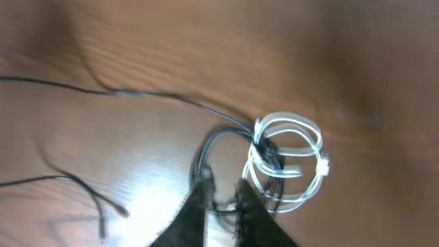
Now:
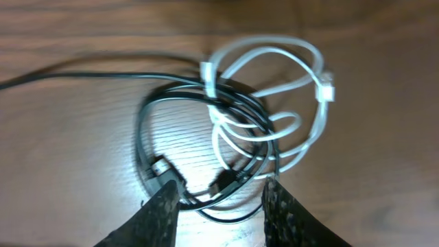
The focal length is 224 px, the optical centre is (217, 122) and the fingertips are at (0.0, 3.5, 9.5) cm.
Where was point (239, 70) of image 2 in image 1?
[275, 134]
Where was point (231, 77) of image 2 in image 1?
[269, 137]
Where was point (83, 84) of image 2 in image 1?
[188, 108]
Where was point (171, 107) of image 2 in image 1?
[229, 140]
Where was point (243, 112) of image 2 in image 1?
[270, 159]
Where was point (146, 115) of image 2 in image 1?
[213, 139]
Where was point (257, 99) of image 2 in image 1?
[280, 156]
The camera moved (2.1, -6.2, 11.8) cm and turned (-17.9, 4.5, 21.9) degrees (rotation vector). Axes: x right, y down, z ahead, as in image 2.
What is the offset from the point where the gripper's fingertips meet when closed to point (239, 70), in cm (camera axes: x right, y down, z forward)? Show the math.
Match in image 1: (275, 134)
Lens distortion: small
Without the rotation = (275, 134) rotated by (17.9, -4.5, -21.9) degrees = (246, 45)
Disparity in y = 45 - 70 = -25 px
Pixels from centre = 45 - 122 = -77 px
Depth = (focal length * move down - pixels from centre * move ahead) / disparity = (224 * (-6.2) - (-77) * 11.8) / (-25) = (-1388.8 - (-908.6)) / (-25) = -480.2 / (-25) = 19.2 cm
Right of the camera = (x - centre x) * depth / focal length = (239 - 217) * 19.2 / 224 = 1.9 cm
Down from the camera = (y - centre y) * depth / focal length = (70 - 122) * 19.2 / 224 = -4.5 cm
From the fingertips = (right, down, depth) - fingertips = (1.9, -4.5, 19.2) - (0.0, 3.5, 9.5) = (1.9, -8.0, 9.7) cm
If I closed now, would that point be between the fingertips? no
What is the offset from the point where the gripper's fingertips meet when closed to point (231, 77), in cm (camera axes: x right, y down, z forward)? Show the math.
Match in image 1: (269, 137)
Lens distortion: small
Without the rotation = (269, 137) rotated by (17.9, -4.5, -21.9) degrees = (241, 50)
Disparity in y = 50 - 77 = -27 px
Pixels from centre = 50 - 122 = -72 px
Depth = (focal length * move down - pixels from centre * move ahead) / disparity = (224 * (-6.2) - (-72) * 11.8) / (-27) = (-1388.8 - (-849.6)) / (-27) = -539.2 / (-27) = 20.0 cm
Right of the camera = (x - centre x) * depth / focal length = (231 - 217) * 20.0 / 224 = 1.2 cm
Down from the camera = (y - centre y) * depth / focal length = (77 - 122) * 20.0 / 224 = -4.0 cm
From the fingertips = (right, down, depth) - fingertips = (1.2, -4.0, 20.0) - (0.0, 3.5, 9.5) = (1.2, -7.5, 10.5) cm
If I closed now, would that point be between the fingertips? no
